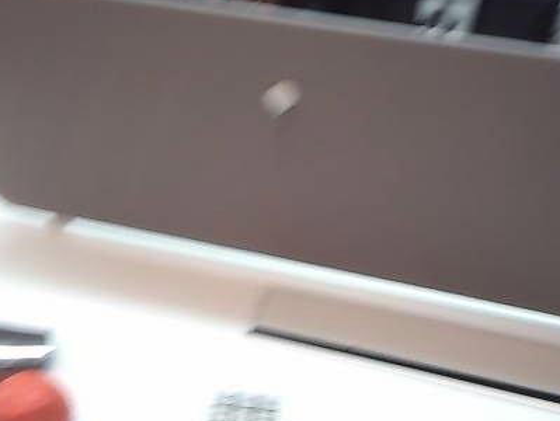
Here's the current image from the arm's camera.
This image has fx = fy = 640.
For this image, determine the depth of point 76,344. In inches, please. Roughly 28.2 in.
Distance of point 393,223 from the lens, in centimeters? The depth is 76.4 cm.
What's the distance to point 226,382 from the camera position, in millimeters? It's about 674 mm away.
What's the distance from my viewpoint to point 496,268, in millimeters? That's 753 mm.
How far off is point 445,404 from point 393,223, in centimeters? Somewhere around 21.8 cm.
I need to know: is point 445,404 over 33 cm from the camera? Yes.
